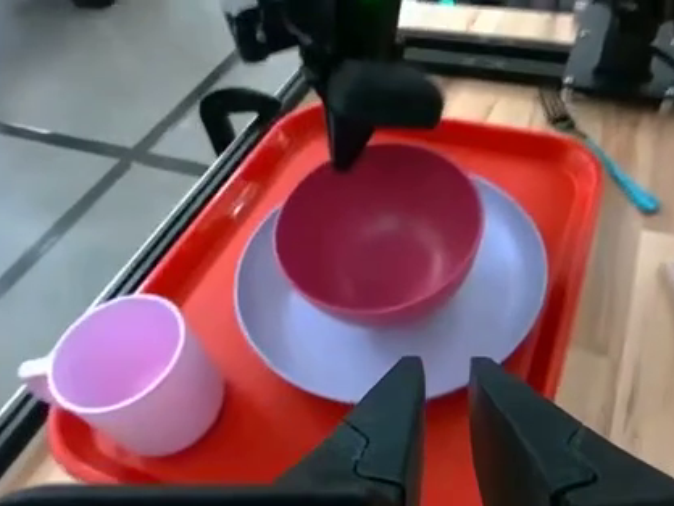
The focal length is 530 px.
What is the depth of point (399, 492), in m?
0.062
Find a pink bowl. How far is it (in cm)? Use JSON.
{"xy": [381, 223], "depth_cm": 42.0}
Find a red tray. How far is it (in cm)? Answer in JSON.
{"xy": [274, 424], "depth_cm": 38.6}
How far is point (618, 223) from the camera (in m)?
0.479
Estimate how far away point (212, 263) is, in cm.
49.3
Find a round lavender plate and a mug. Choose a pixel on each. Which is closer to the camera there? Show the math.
Round lavender plate: at (331, 356), depth: about 41.0 cm
Mug: at (128, 373), depth: about 37.1 cm
Comparison: 37.1 < 41.0
Closer to the camera: mug
